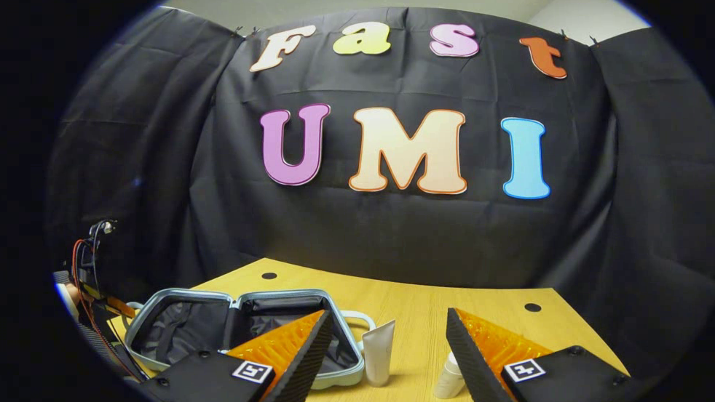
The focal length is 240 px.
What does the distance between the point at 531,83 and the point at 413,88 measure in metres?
0.464

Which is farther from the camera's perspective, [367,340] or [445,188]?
[445,188]

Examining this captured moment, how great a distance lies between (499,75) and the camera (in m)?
0.619

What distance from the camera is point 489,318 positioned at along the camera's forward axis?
46.6cm

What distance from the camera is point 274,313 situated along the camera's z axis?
1.595 ft

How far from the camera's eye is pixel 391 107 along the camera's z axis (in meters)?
0.733

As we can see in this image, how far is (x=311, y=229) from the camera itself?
2.624 ft

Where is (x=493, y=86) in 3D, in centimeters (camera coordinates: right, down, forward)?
(46.1, -48.0, 63.0)

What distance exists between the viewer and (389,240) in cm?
72.4

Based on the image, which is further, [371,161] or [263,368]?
[371,161]

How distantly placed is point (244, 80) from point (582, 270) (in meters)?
1.713

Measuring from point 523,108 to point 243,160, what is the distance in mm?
1081

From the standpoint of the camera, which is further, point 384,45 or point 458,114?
point 384,45

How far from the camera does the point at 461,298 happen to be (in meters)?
0.589

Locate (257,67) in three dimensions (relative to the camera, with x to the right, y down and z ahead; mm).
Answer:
(-509, -724, 863)

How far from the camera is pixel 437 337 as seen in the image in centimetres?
42.2

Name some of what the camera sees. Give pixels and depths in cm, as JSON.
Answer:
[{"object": "small white bottle", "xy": [450, 377], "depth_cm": 21.5}, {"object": "white tube", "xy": [378, 353], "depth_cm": 26.1}]

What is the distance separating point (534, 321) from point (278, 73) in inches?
53.56
